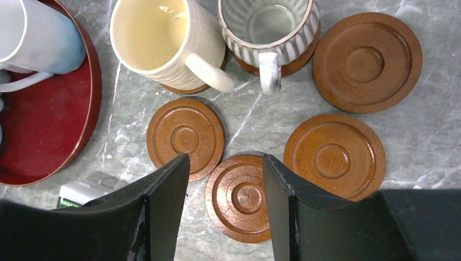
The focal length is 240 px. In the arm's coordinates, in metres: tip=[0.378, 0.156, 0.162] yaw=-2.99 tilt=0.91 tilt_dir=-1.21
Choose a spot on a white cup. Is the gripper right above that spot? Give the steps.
White cup: at (42, 46)
Spot straight below the gripper: (262, 146)
Gap right in the image ≈ -0.256 m
Gap up in the image ≈ 0.122 m
Image right, in the arm's axes = (cos(yaw), sin(yaw)) = (cos(-2.99), sin(-2.99)) = (-0.989, -0.151)
Image up, in the arm's axes = (-sin(yaw), cos(yaw)) = (0.151, -0.989)
Move = gap right × image right + gap up × image up = -0.256 × (-0.989, -0.151) + 0.122 × (0.151, -0.989) = (0.272, -0.082) m
Target = tip + move = (0.378, 0.156) + (0.272, -0.082) = (0.650, 0.074) m
Length of the move = √(0.272² + (-0.082)²) = 0.284 m
Lined up (within 0.02 m)? 0.284 ≥ 0.02, so no
